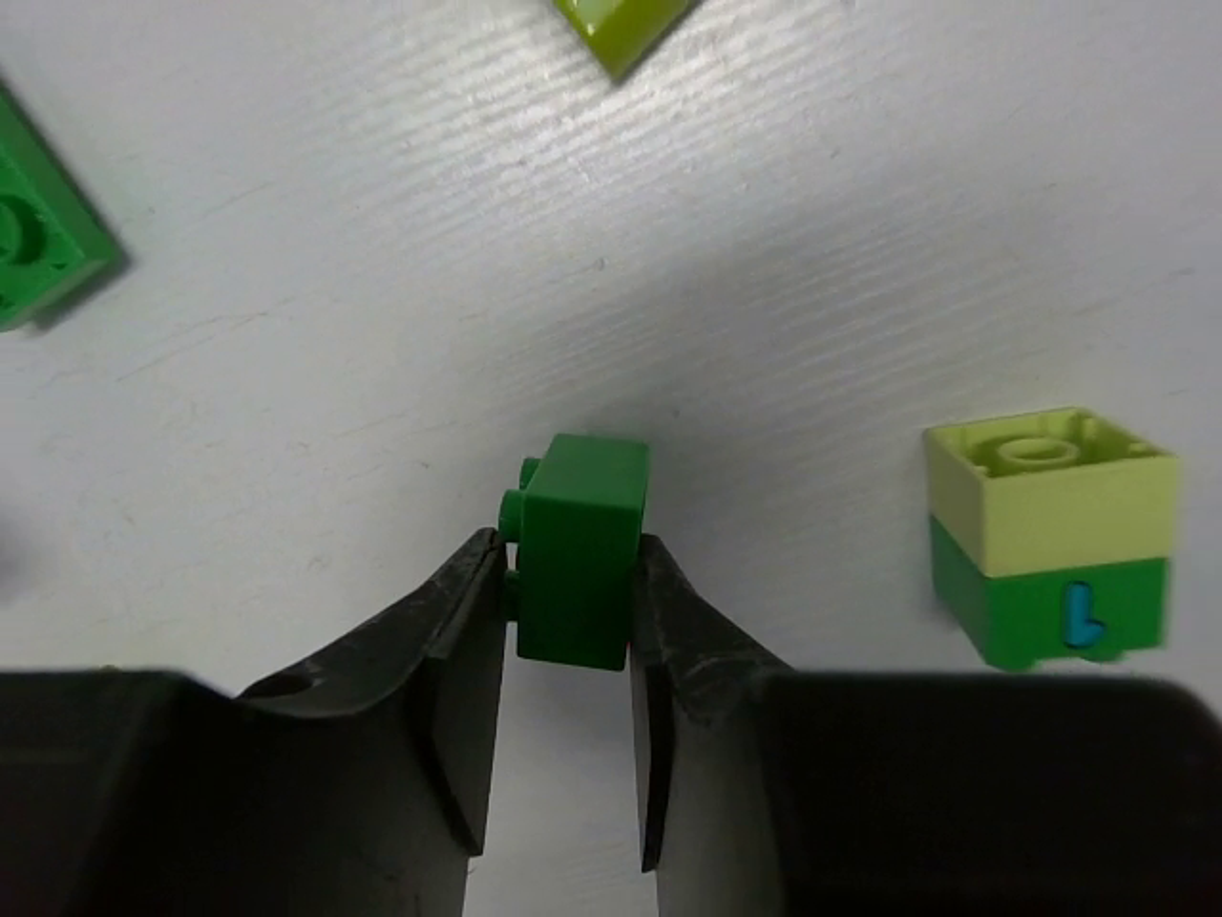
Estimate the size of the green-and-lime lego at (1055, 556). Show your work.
True size: about 5.0 cm
Edge pixels: (1048, 410), (1061, 658)
Size in the image = sqrt((1061 - 1048)^2 + (658 - 410)^2) = 248 px
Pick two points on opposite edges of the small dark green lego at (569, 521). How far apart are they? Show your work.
True size: about 4.5 cm
Edge pixels: (553, 662), (580, 436)
Size in the image = sqrt((580 - 553)^2 + (662 - 436)^2) = 228 px
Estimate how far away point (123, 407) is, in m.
0.17
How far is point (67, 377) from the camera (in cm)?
17.1
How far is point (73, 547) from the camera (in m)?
0.19
